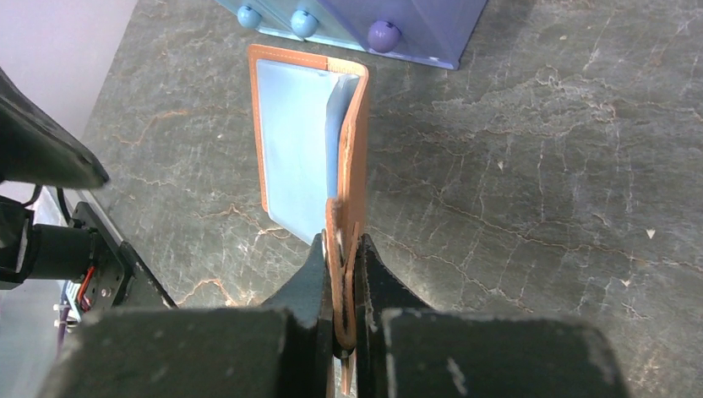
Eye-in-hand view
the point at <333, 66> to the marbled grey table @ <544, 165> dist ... 11.8 cm
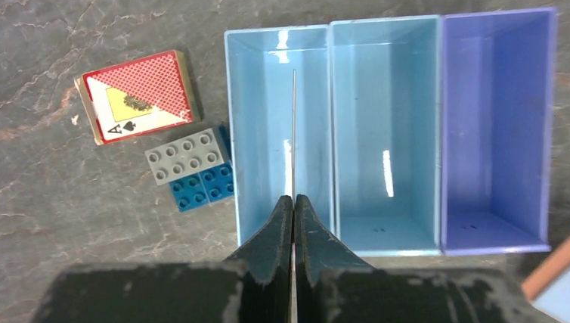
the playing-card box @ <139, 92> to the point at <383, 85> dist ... 21.8 cm
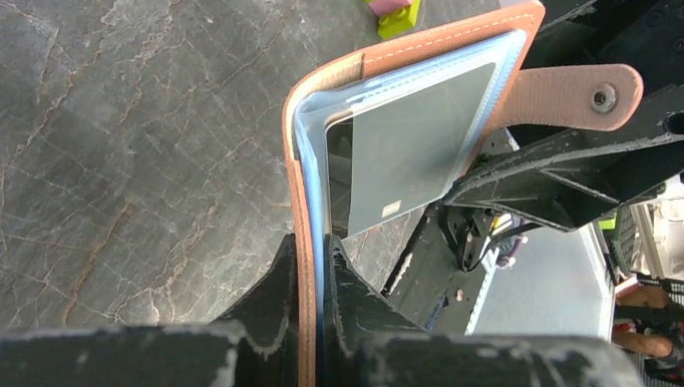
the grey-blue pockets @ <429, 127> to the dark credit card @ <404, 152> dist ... 1.1 cm
